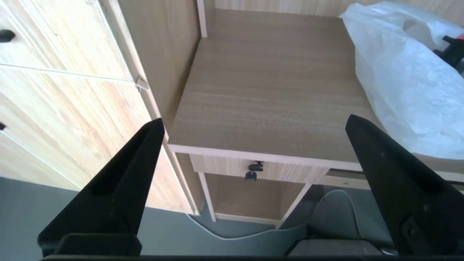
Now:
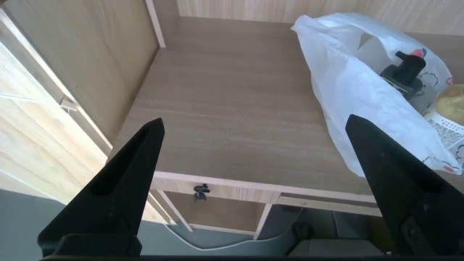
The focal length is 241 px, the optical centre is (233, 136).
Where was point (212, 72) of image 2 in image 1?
[254, 60]
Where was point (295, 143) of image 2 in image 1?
[343, 124]
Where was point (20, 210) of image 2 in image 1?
[44, 202]
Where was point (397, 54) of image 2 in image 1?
[444, 38]
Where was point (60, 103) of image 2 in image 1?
[136, 82]
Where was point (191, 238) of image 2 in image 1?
[214, 228]
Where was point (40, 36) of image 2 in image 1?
[131, 17]
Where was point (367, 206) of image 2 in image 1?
hidden
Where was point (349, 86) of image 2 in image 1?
[407, 65]
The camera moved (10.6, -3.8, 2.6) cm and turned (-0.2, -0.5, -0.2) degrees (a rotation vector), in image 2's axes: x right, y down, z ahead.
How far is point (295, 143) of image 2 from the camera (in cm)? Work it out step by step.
In image 1: (343, 124)
Lens distortion: small
Corrected for the turn = (343, 124) rotated by (0.2, 0.5, 0.2) degrees = (346, 123)
Parallax in x = 346 - 295 = 51 px
Pixels from centre = 346 - 233 = 113 px
Depth = (focal length · move right - pixels from centre · move ahead) / parallax = (241 · 10.6 - 113 · 2.6) / 51 = (2554.6 - 293.8) / 51 = 2260.8 / 51 = 44.3 cm
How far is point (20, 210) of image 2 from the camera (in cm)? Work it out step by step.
In image 1: (44, 202)
Lens distortion: small
Corrected for the turn = (44, 202) rotated by (0.2, 0.5, 0.2) degrees = (47, 200)
Parallax in x = 47 - 20 = 27 px
Pixels from centre = 47 - 233 = -186 px
Depth = (focal length · move right - pixels from centre · move ahead) / parallax = (241 · 10.6 - (-186) · 2.6) / 27 = (2554.6 - (-483.6)) / 27 = 3038.2 / 27 = 112.5 cm
